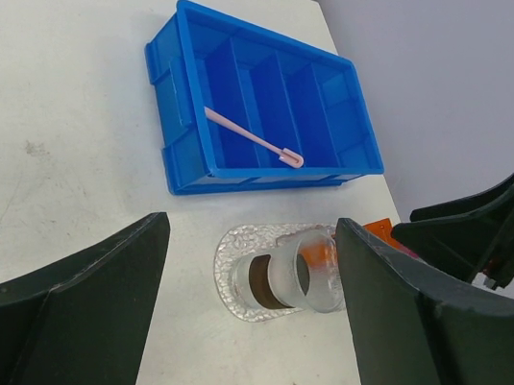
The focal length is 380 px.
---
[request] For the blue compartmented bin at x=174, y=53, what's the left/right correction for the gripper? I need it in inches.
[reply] 3.7 inches left
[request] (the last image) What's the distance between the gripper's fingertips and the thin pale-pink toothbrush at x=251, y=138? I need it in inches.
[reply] around 11.9 inches
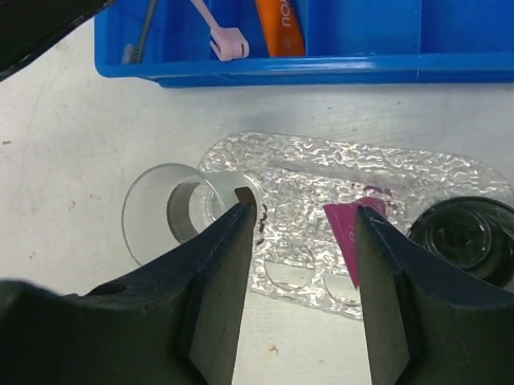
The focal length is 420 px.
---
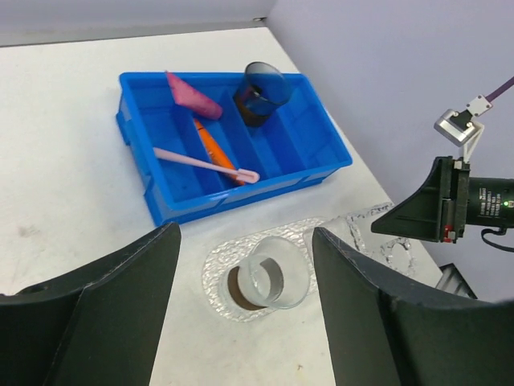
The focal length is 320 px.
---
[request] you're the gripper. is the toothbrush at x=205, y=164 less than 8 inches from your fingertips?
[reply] no
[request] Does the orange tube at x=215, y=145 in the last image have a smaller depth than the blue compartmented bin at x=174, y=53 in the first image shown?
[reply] no
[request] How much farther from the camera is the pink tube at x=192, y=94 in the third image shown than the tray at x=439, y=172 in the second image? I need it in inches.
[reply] 3.5 inches
